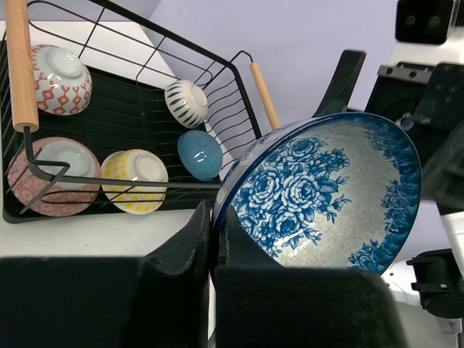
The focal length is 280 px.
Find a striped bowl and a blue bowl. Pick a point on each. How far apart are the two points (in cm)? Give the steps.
Striped bowl: pixel (186, 103), depth ≈ 60.6 cm
Blue bowl: pixel (200, 154), depth ≈ 58.3 cm
Gap in the image plane ≈ 11.6 cm
Depth gap = 60.6 − 58.3 = 2.3 cm
Distance = √(gap in the image plane² + depth gap²) = √(11.6² + 2.3²) = 11.8 cm
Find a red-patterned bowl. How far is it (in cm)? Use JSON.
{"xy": [61, 69], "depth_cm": 42.1}
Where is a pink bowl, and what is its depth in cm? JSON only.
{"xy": [71, 207], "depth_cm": 38.3}
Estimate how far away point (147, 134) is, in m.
0.595
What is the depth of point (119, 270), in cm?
3.3
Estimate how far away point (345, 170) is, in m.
0.168
